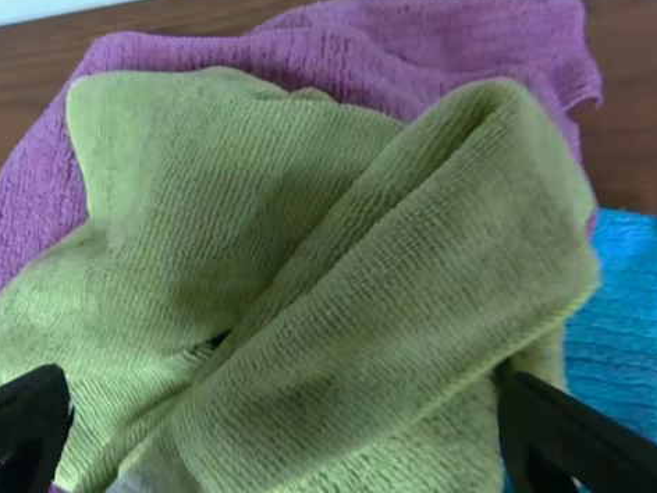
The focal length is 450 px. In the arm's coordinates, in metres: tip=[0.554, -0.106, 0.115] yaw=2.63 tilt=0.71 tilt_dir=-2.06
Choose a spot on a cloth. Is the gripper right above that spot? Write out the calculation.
Cloth: pixel (242, 241)
Spot straight below the gripper: (280, 401)
Gap right in the image ~ -0.012 m
Gap up in the image ~ 0.045 m
Image right, in the arm's axes = (cos(yaw), sin(yaw)) = (cos(2.63), sin(2.63)) = (-0.872, 0.490)
Image up, in the arm's axes = (-sin(yaw), cos(yaw)) = (-0.490, -0.872)
Move = gap right * image right + gap up * image up = -0.012 * (-0.872, 0.490) + 0.045 * (-0.490, -0.872) = (-0.012, -0.045) m
New position = tip + move = (0.554, -0.106) + (-0.012, -0.045) = (0.542, -0.151) m
Length of the move = sqrt((-0.012)**2 + (-0.045)**2) = 0.047 m
Lined up (within 0.02 m)? 0.047 >= 0.02, so no
